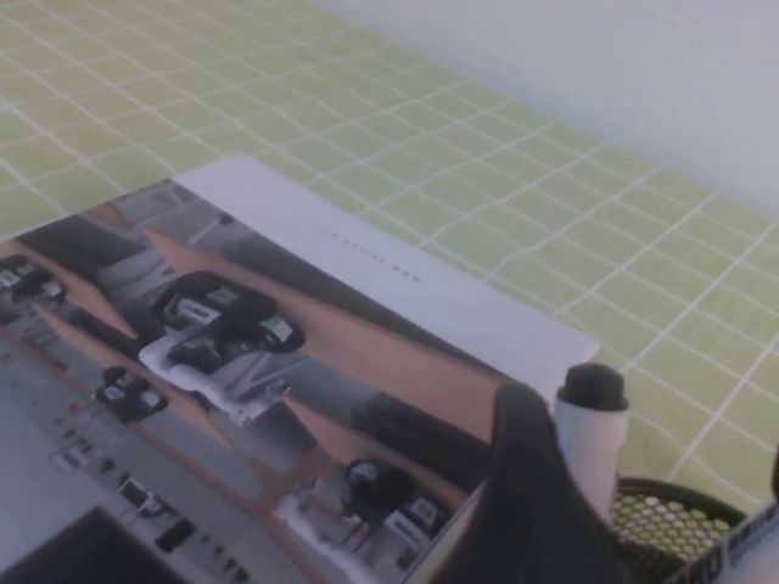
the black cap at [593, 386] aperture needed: 1.3 cm.
